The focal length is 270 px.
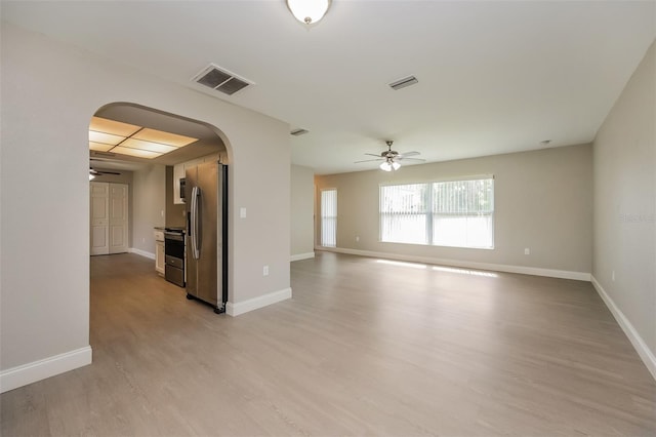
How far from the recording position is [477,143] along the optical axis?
17.0ft

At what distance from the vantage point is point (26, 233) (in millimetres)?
2010

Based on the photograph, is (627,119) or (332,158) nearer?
(627,119)

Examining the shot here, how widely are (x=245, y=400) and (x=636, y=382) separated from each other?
2880mm

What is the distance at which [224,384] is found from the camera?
203 centimetres

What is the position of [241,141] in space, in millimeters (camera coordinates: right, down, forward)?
(-1100, -983, 3445)

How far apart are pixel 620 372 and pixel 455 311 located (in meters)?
1.54

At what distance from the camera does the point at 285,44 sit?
7.20 feet

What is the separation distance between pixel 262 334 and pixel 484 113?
3.95 m

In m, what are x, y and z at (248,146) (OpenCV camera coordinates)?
(-1.03, -0.94, 3.53)

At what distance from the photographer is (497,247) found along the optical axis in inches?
243

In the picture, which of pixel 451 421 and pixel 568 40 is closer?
pixel 451 421

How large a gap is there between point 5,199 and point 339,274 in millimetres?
4796

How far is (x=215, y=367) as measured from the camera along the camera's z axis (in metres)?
2.24

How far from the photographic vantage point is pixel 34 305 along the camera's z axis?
204cm

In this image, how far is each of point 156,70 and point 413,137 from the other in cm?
389

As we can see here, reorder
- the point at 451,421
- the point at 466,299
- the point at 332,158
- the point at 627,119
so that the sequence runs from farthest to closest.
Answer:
the point at 332,158 > the point at 466,299 > the point at 627,119 > the point at 451,421

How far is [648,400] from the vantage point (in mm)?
1831

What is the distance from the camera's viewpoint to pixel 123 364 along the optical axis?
228 cm

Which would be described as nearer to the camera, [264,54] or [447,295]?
[264,54]

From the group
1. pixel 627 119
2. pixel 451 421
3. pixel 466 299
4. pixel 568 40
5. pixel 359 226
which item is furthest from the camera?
pixel 359 226

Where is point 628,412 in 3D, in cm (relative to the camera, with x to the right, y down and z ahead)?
(191, 124, 173)

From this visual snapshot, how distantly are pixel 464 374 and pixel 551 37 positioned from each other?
271 cm
